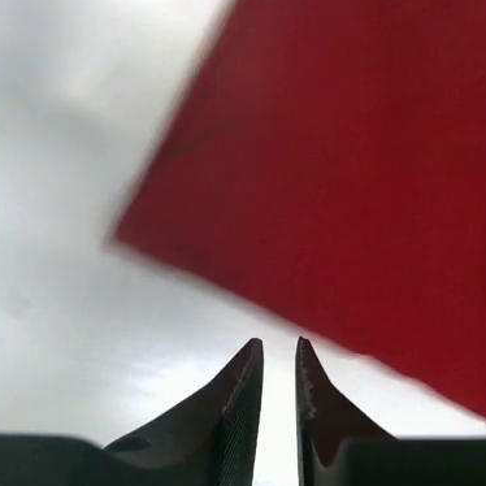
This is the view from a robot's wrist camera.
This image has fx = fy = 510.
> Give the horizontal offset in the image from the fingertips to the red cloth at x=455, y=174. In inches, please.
Maybe 3.2 in right.
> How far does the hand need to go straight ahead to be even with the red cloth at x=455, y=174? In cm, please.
That'd be 12.0 cm.
